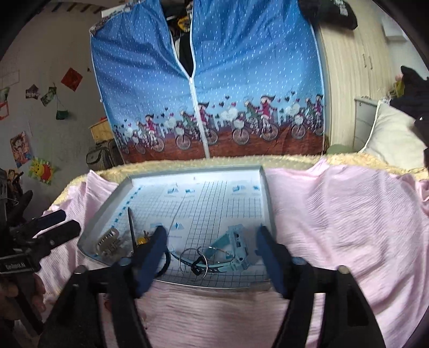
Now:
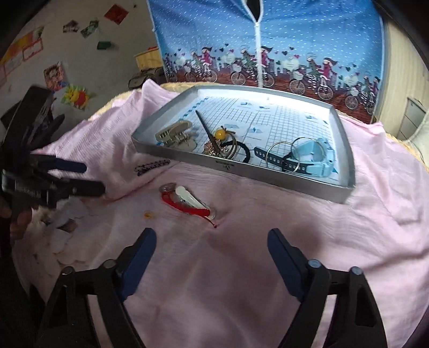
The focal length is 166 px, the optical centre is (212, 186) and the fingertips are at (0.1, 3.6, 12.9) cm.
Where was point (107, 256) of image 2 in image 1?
out of view
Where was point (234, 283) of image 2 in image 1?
out of view
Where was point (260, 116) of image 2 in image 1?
[184, 205]
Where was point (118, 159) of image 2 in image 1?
[72, 266]
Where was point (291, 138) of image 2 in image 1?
[212, 228]
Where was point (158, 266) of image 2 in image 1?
out of view
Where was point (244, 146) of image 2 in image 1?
[165, 250]
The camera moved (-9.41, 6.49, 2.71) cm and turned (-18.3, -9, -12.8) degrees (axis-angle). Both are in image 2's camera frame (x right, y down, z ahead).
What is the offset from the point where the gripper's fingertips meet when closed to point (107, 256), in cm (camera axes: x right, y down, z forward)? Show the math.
Same point in image 1: out of view, so can't triangulate
Depth by eye: about 11.9 cm
Right of the camera: about -9.5 cm
Down from the camera: about 6.4 cm
From the fingertips = (right, down, depth) - fingertips = (-9.5, 6.4, 11.9) - (0.1, 3.6, 12.9) = (-9.6, 2.8, -1.0) cm
Would the fingertips close on that exact spot? no
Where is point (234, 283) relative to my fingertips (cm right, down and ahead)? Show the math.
Same point in image 1: out of view, so can't triangulate
Depth by eye: about 11.9 cm
Right of the camera: about 1.9 cm
Down from the camera: about 8.1 cm
From the fingertips = (right, down, depth) - fingertips = (1.9, 8.1, 11.9) - (0.1, 3.6, 12.9) = (1.8, 4.5, -1.0) cm
Would the fingertips close on that exact spot? no
